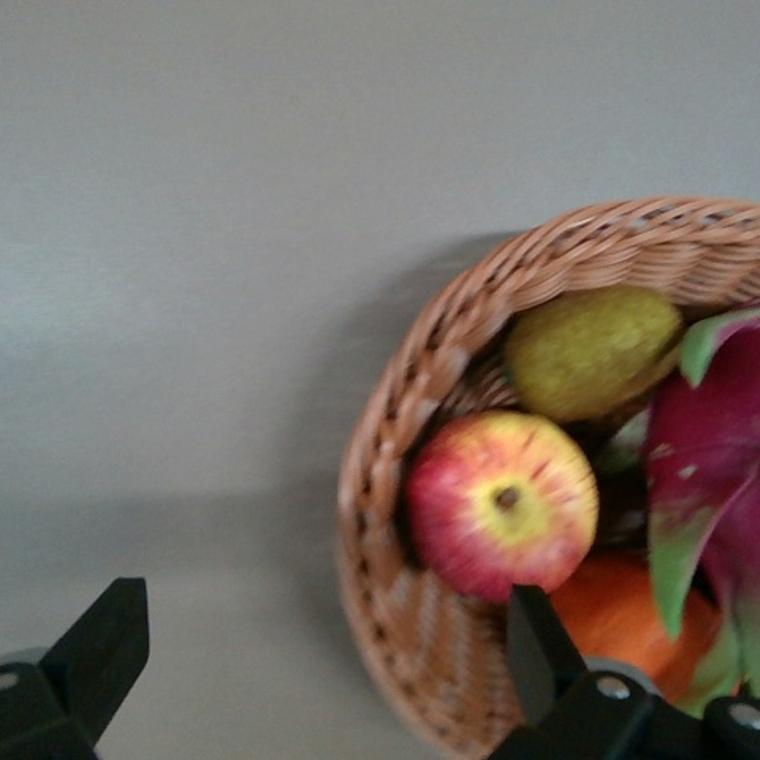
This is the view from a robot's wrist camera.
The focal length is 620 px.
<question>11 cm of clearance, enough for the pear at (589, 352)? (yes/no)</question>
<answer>yes</answer>
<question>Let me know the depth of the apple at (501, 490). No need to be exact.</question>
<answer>roughly 22 cm</answer>
